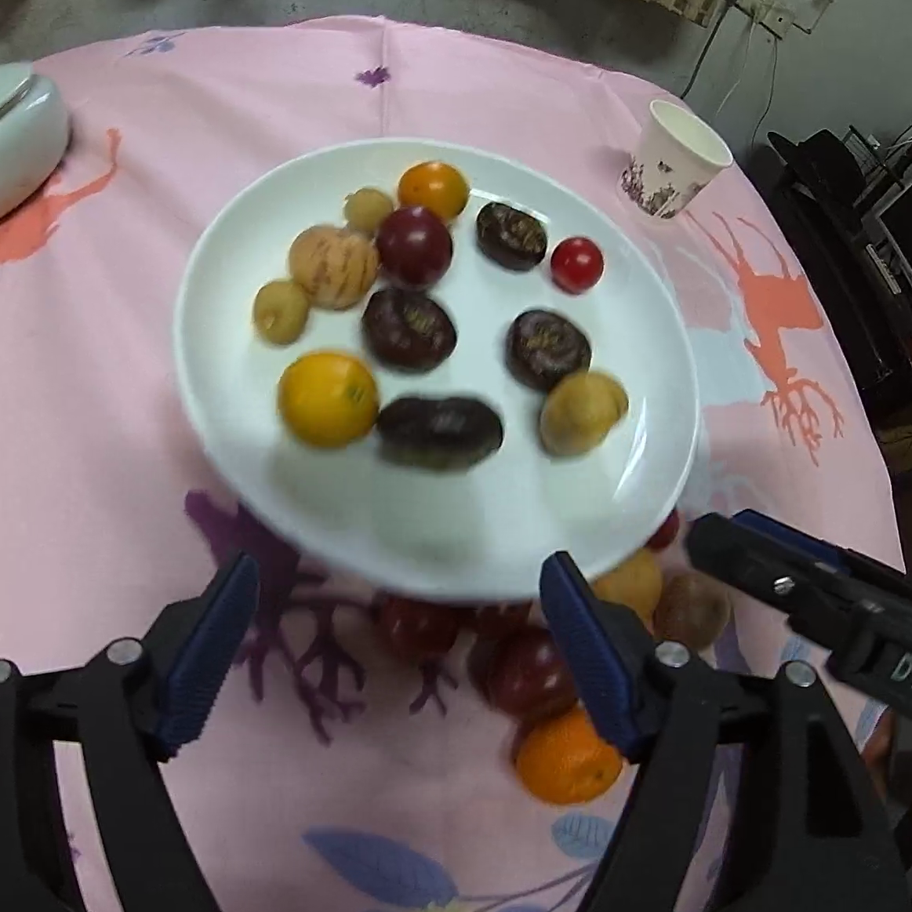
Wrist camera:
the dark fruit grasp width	3.0 centimetres
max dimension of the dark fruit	4.9 centimetres
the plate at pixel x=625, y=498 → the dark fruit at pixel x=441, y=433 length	9.6 centimetres
